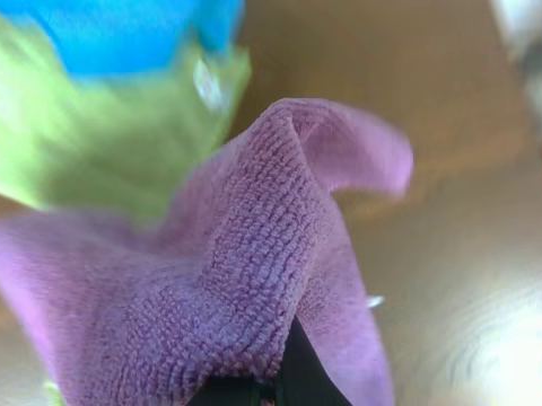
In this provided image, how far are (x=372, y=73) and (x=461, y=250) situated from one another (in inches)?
7.97

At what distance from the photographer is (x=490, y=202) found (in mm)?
397

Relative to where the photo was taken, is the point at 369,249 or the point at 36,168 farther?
the point at 369,249

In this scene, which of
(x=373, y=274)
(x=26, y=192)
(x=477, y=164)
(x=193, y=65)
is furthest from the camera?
(x=477, y=164)

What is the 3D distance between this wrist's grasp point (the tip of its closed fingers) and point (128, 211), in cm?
20.7

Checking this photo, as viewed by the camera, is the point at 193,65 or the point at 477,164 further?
the point at 477,164

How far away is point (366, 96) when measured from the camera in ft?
1.200

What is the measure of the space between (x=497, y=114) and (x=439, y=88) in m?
0.079

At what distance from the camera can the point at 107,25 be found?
0.246 meters

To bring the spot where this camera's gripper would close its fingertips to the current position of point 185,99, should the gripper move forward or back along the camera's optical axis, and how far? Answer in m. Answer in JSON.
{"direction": "forward", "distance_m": 0.210}

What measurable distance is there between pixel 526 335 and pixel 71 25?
0.502 metres

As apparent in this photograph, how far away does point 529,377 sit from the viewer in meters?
0.386

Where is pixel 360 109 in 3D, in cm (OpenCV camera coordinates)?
(8.8, -9.2, 36.2)

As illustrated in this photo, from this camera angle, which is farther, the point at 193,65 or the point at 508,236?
the point at 508,236

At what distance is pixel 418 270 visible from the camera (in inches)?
14.22

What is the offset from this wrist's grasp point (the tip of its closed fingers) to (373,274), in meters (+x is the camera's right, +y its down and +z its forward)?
(0.098, 0.033, 0.251)

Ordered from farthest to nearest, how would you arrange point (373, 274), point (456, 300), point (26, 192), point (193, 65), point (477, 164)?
point (477, 164), point (456, 300), point (373, 274), point (193, 65), point (26, 192)

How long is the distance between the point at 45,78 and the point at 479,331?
452mm

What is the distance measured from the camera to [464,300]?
0.373 meters

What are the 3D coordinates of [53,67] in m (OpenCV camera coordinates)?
(-0.163, -0.102, 0.268)

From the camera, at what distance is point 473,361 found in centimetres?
36.8

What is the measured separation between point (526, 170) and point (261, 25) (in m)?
0.333

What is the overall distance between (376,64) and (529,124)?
0.204m

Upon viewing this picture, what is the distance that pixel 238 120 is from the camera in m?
0.323

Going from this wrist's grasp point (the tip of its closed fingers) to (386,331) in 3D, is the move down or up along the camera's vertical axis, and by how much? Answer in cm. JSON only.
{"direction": "down", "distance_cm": 8.5}

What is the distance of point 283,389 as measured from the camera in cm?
5.7

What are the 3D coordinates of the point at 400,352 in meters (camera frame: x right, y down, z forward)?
(0.121, 0.140, 0.346)
